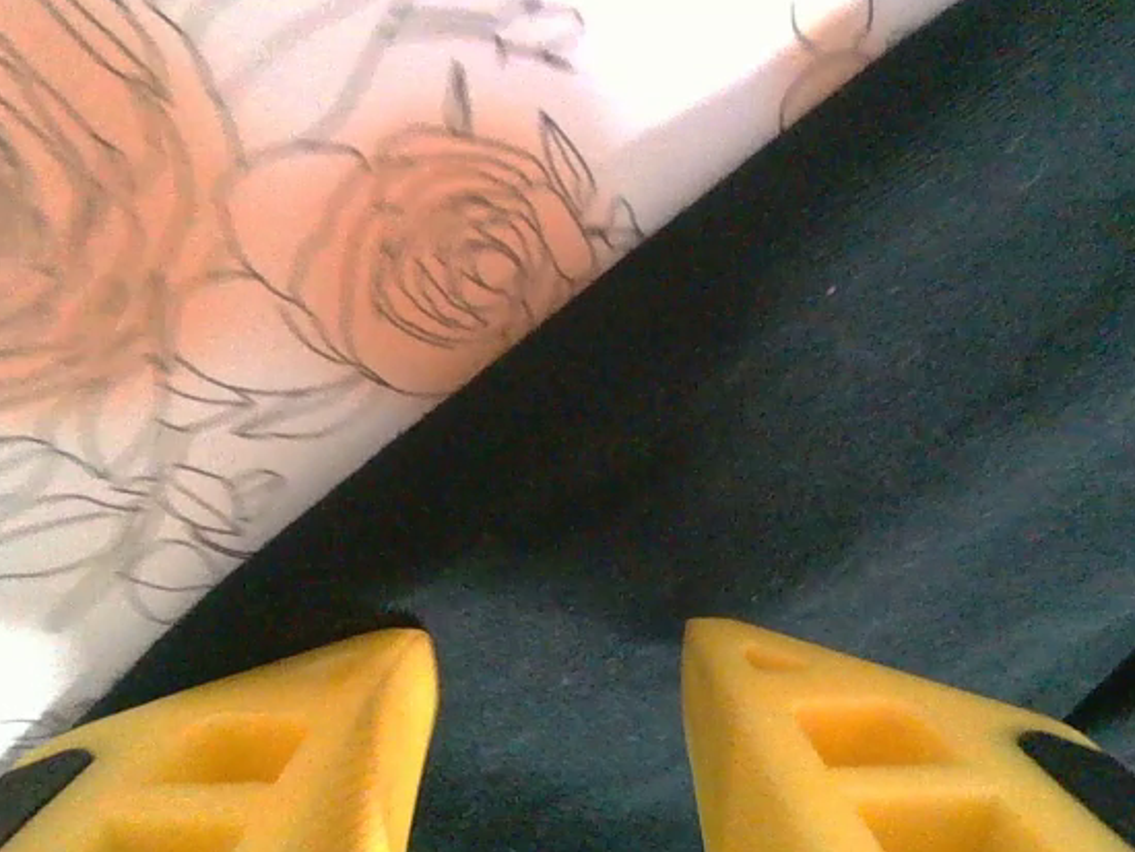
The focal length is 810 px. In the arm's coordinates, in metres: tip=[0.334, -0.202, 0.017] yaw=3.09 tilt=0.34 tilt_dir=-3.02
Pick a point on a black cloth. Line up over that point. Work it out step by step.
Black cloth: pixel (865, 413)
Going straight down, the gripper lands at: (544, 644)
Gap right in the picture: about 0.040 m
Gap up in the picture: about 0.024 m
Picture right, in the arm's axes = (cos(yaw), sin(yaw)) = (cos(3.09), sin(3.09)) = (-0.999, 0.052)
Picture up, in the arm's axes = (-sin(yaw), cos(yaw)) = (-0.052, -0.999)
Move = gap right * picture right + gap up * picture up = 0.040 * (-0.999, 0.052) + 0.024 * (-0.052, -0.999) = (-0.041, -0.022) m
Goal = tip + move = (0.334, -0.202) + (-0.041, -0.022) = (0.293, -0.224) m
Length of the move = sqrt((-0.041)^2 + (-0.022)^2) = 0.047 m
Already lined up (within 0.02 m)? 0.047 >= 0.02, so no
